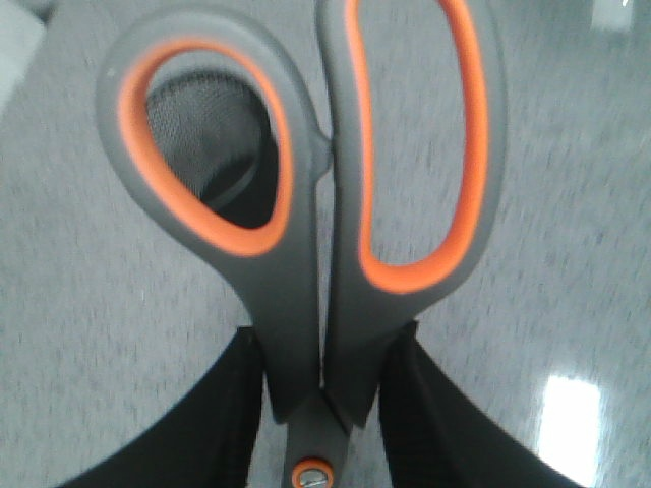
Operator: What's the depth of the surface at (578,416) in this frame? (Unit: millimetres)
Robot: 282 mm.
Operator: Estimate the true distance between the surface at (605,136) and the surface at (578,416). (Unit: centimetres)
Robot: 18.0 cm.
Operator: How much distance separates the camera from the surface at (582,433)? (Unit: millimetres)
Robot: 279 mm.
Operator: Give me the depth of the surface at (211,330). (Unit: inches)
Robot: 13.5 in.
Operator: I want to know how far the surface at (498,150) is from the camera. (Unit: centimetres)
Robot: 9.2 cm.
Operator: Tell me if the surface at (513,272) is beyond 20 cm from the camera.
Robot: Yes.
